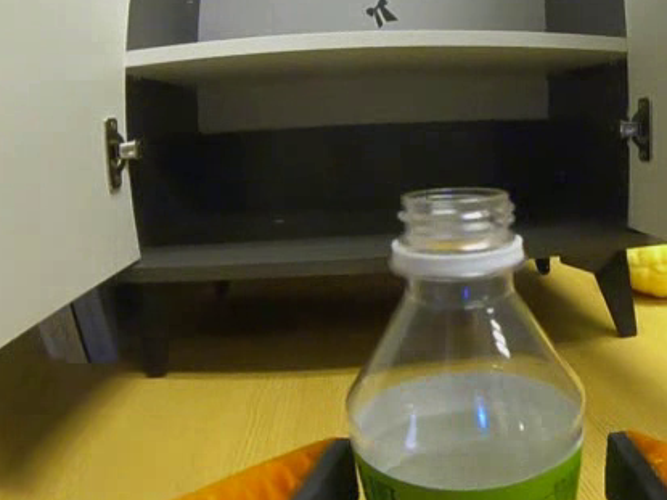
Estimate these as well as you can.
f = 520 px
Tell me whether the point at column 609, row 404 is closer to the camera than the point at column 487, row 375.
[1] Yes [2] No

2

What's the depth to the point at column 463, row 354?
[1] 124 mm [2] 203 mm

1

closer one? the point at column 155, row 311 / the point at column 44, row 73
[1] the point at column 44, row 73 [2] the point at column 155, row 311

1

